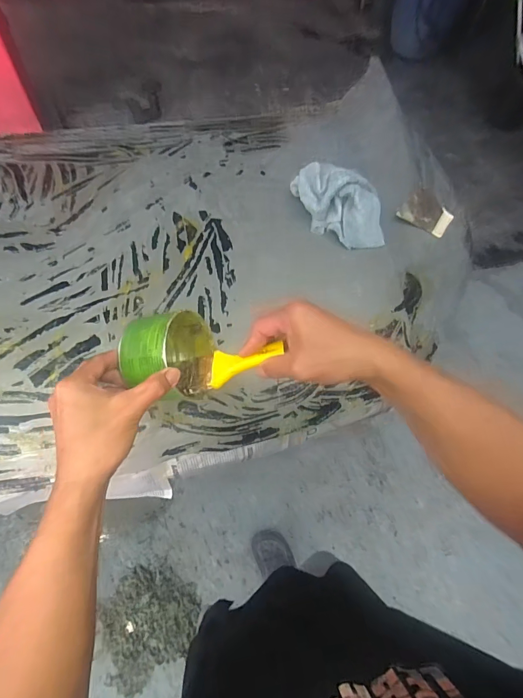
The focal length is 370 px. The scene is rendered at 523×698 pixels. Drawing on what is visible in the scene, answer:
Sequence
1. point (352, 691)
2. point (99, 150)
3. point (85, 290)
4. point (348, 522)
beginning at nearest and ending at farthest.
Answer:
point (352, 691), point (85, 290), point (99, 150), point (348, 522)

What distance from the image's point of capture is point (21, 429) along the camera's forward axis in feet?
1.662

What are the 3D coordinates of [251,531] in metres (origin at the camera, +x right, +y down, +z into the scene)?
(-0.037, 0.644, 1.301)

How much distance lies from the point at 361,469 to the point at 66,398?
4.310ft

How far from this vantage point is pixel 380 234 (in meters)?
0.699

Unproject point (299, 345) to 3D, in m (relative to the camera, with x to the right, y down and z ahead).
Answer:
(0.036, -0.004, 0.352)

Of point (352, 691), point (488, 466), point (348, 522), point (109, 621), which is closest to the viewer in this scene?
point (352, 691)

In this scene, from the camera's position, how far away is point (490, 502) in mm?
316

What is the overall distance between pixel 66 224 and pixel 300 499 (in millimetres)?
1154

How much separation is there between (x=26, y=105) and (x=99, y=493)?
2.545 meters

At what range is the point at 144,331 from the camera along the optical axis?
39.4 cm

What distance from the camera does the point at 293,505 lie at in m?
1.347

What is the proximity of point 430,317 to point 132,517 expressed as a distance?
118.0 cm

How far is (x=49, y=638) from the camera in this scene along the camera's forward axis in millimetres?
275

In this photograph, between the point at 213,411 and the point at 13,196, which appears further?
the point at 13,196

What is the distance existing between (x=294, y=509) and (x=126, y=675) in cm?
69.1

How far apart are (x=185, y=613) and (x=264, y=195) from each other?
1240 mm

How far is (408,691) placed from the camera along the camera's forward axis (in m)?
0.226

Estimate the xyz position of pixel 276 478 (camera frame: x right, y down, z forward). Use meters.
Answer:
(0.057, 0.482, 1.375)

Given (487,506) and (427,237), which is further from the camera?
(427,237)

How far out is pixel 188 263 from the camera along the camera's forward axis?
632 mm

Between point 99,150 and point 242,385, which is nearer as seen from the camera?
point 242,385

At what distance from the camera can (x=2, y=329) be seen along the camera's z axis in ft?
1.828
